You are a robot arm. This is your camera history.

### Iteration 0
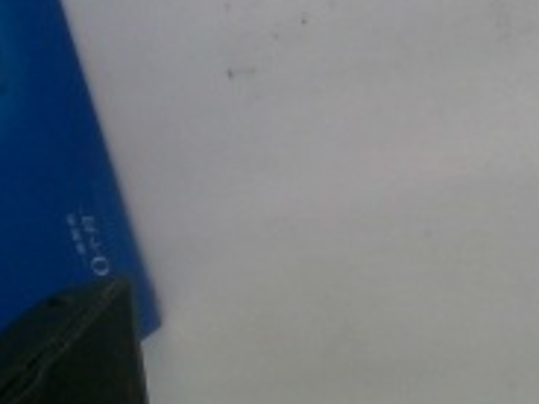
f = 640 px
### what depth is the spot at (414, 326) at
232 mm

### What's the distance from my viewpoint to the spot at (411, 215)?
226 mm

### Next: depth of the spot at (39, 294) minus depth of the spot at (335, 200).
-36 mm


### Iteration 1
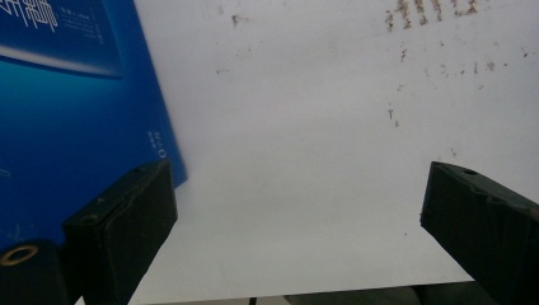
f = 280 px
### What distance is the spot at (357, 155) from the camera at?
232 mm

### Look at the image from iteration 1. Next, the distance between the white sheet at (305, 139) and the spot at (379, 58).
85 mm

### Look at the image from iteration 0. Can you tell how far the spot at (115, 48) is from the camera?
245 mm


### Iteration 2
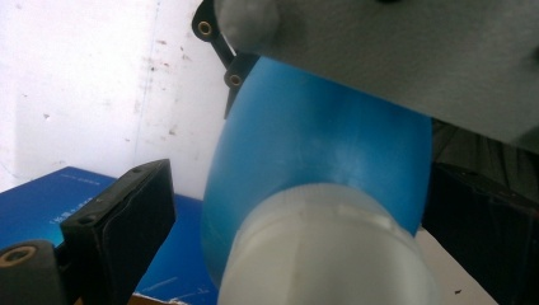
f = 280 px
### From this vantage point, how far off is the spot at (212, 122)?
333 mm

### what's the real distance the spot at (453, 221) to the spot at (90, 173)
390 mm


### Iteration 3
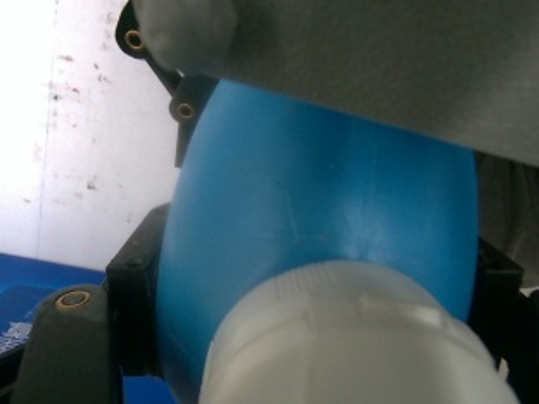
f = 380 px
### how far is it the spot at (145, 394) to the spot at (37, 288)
141 mm

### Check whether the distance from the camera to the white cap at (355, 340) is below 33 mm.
no

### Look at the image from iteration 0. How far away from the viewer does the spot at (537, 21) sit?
205 mm

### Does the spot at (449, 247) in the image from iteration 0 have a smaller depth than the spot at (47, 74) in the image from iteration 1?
no


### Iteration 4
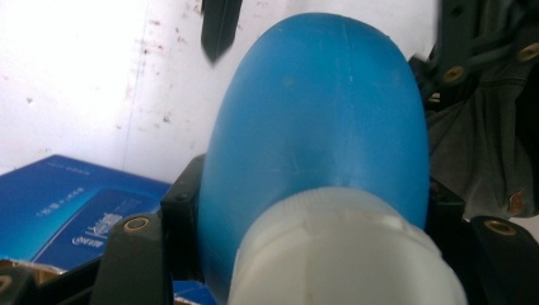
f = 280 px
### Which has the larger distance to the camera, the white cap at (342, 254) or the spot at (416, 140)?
the spot at (416, 140)

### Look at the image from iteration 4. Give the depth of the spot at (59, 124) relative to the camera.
323 mm


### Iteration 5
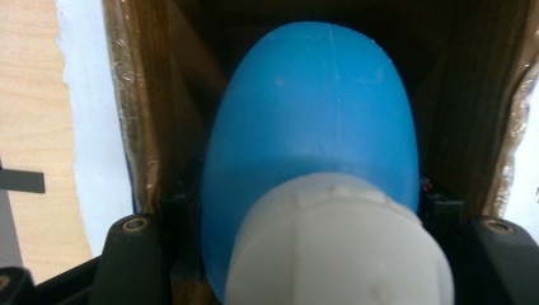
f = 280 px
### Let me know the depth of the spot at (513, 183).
247 mm

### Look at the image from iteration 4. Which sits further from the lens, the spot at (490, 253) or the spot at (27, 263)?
the spot at (27, 263)

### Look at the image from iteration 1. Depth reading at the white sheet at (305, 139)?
234 mm

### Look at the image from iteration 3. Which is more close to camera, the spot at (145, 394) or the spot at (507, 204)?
the spot at (145, 394)

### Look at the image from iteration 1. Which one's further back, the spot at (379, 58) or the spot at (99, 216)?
the spot at (379, 58)

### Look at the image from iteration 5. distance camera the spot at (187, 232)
75 mm

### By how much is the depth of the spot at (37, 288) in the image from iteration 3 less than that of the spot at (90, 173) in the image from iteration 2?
59 mm

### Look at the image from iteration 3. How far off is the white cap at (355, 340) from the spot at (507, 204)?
441 mm

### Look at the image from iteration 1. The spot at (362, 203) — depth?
241 mm

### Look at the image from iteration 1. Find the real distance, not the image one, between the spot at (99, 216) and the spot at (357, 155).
204 mm

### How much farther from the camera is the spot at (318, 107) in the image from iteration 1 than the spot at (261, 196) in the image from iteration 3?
161 mm

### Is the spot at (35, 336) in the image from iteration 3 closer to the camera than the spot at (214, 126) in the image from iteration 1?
yes

